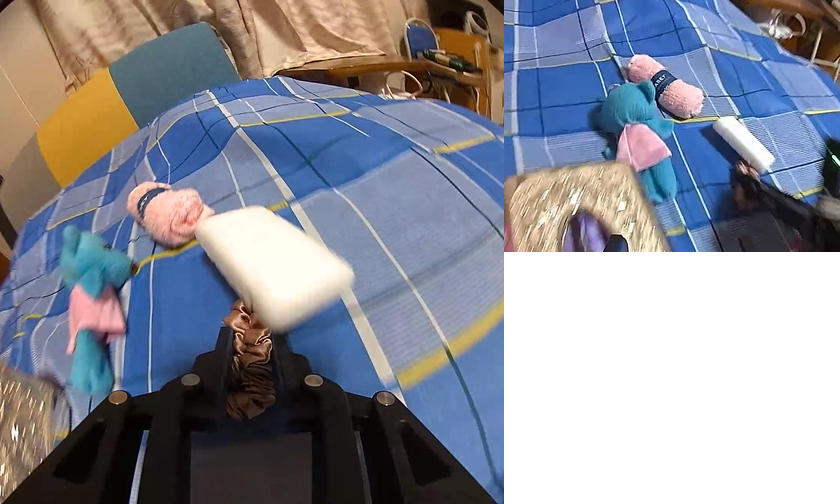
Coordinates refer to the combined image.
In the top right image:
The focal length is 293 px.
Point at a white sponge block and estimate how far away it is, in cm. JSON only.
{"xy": [743, 143], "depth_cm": 42.2}
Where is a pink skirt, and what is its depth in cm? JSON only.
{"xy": [639, 131], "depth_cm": 34.1}
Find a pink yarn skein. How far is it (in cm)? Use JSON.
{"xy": [671, 90], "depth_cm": 41.1}
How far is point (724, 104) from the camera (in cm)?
48.6
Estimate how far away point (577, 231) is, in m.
0.186
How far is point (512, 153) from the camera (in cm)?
29.4
